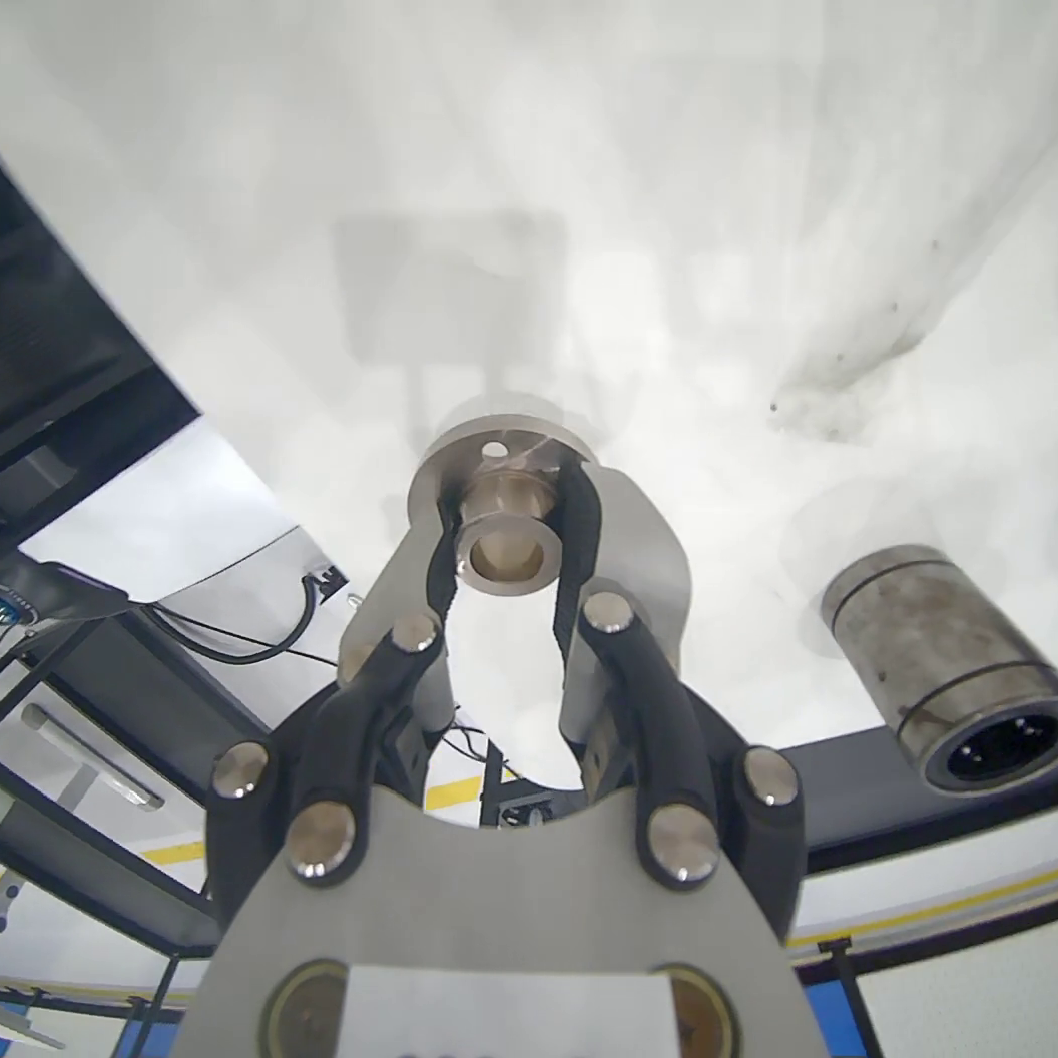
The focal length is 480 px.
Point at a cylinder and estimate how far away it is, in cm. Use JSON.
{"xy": [958, 659], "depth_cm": 13.4}
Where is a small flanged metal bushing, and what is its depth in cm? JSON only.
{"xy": [505, 522], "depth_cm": 12.2}
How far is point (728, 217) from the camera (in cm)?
12.6
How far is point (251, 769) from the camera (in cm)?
7.0
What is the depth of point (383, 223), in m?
0.134
